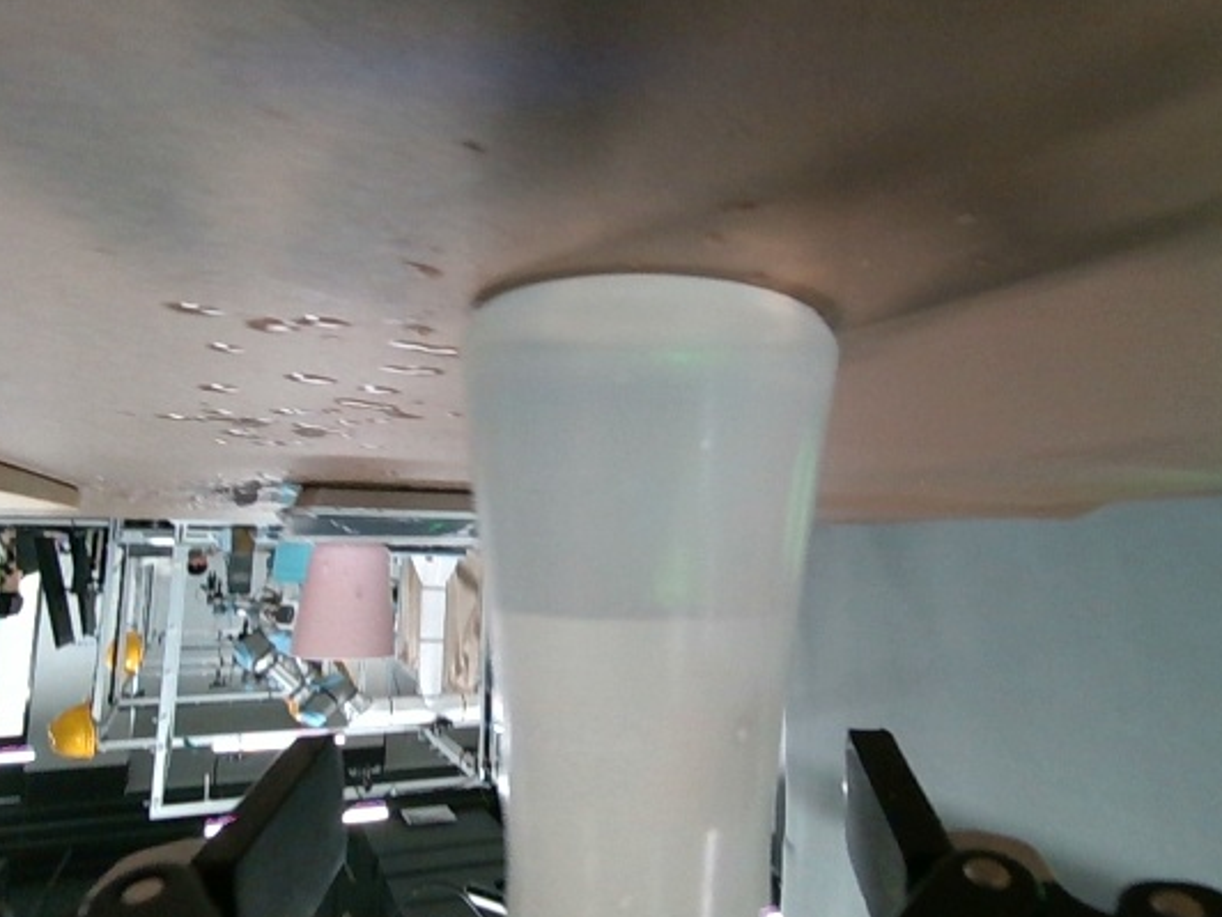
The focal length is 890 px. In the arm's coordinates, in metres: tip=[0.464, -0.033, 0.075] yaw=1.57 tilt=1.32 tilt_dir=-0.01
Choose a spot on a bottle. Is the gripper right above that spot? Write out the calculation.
Bottle: pixel (648, 557)
Going straight down, the gripper lands at: (612, 327)
Error right in the image ≈ 0.008 m
Error up in the image ≈ 0.030 m (measured parallel to the ground, though from here the point appears below the landing spot)
Image right, in the arm's axes = (cos(yaw), sin(yaw)) = (cos(1.57), sin(1.57)) = (0.001, 1.000)
Image up, in the arm's axes = (-sin(yaw), cos(yaw)) = (-1.000, 0.001)
Move = error right * image right + error up * image up = 0.008 * (0.001, 1.000) + 0.030 * (-1.000, 0.001) = (-0.030, 0.008) m
Goal = tip + move = (0.464, -0.033) + (-0.030, 0.008) = (0.434, -0.025) m
Distance to move = sqrt((-0.030)^2 + 0.008^2) = 0.031 m
Lined up (within 0.02 m)? 0.031 >= 0.02, so no
